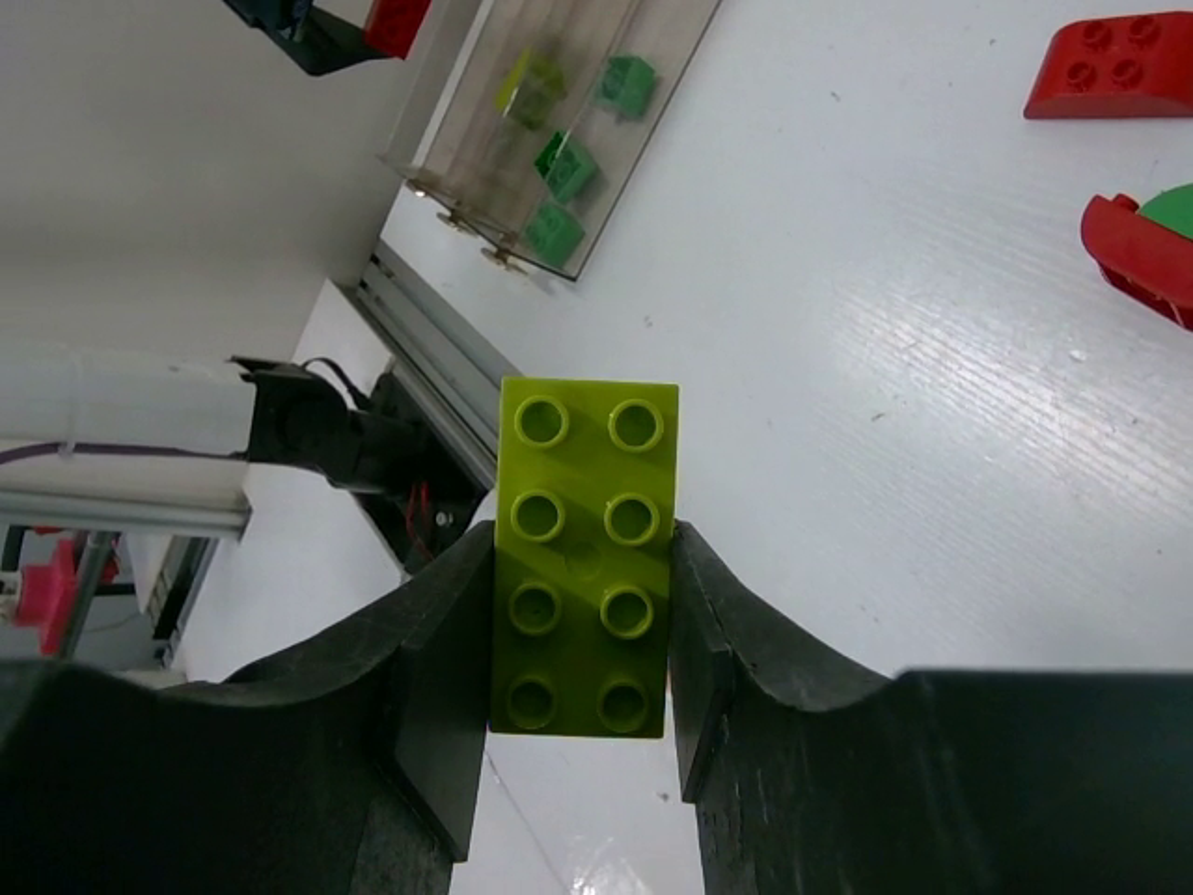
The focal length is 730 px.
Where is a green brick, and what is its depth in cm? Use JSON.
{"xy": [586, 455], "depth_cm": 12.9}
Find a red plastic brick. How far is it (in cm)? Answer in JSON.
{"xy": [1124, 66], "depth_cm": 27.6}
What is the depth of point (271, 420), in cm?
48.5
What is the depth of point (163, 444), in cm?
45.5
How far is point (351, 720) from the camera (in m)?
0.063
